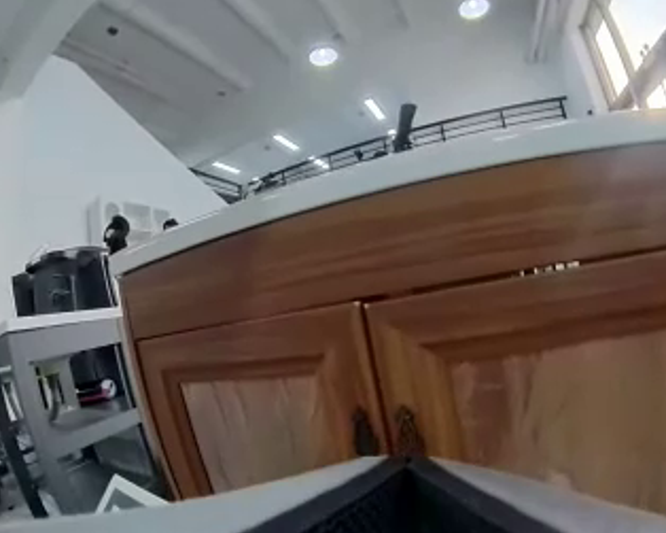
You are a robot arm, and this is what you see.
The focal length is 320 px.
The depth gap between the cabinet located at (556, 336) and the farther surface at (153, 109) is 537.4 cm.
Between the surface at (113, 268) and the surface at (344, 446), the one that lies farther from the camera is the surface at (113, 268).
The camera depth at the surface at (325, 453) is 25.1 cm.
Measured from the camera, the surface at (664, 338) is 13.9 cm away.
Seen from the camera, the surface at (582, 304) lies at a depth of 16.4 cm.
As the crow flies, the cabinet located at (556, 336) to the surface at (113, 268) is 44.8 cm.
Measured point to point, the surface at (582, 304) and the surface at (325, 453) are 23.3 cm apart.
The camera is separated from the surface at (306, 406) by 25.9 cm.
